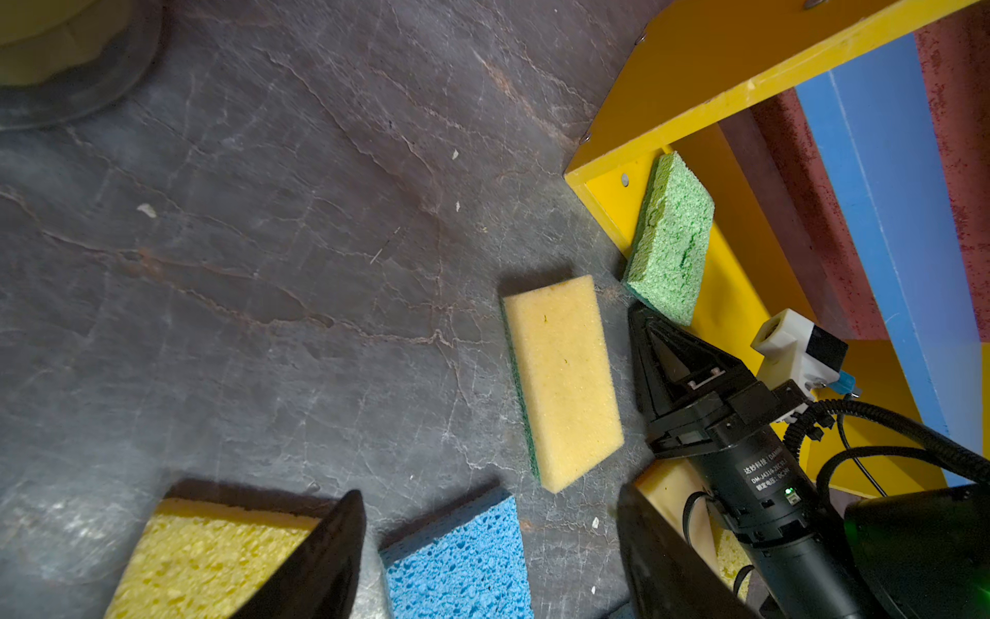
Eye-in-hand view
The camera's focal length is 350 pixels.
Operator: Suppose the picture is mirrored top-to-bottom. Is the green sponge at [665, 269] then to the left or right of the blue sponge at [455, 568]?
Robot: Right
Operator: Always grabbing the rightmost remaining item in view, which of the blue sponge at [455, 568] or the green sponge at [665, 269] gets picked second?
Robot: The blue sponge
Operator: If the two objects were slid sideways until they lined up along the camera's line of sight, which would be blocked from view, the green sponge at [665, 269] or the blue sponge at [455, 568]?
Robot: The green sponge
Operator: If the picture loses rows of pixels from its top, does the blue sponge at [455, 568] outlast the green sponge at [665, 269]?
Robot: Yes
